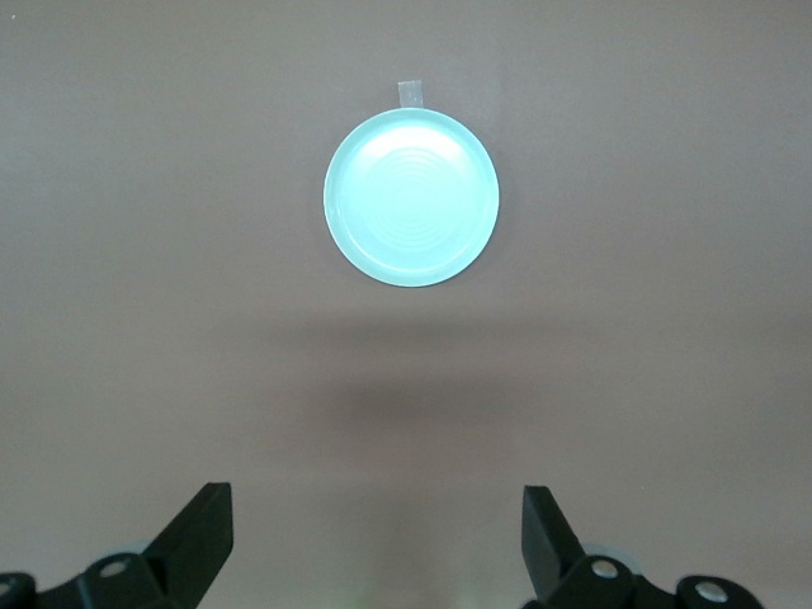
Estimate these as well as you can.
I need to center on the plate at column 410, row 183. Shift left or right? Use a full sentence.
Relative to the gripper, the plate at column 410, row 183 is on the right.

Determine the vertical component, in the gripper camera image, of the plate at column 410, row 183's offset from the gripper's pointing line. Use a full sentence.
The gripper's vertical error to the plate at column 410, row 183, expressed in its own frame, is 0.165 m up.

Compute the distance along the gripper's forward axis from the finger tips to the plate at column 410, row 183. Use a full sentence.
The approach-axis offset between the TCP and the plate at column 410, row 183 is 0.376 m.

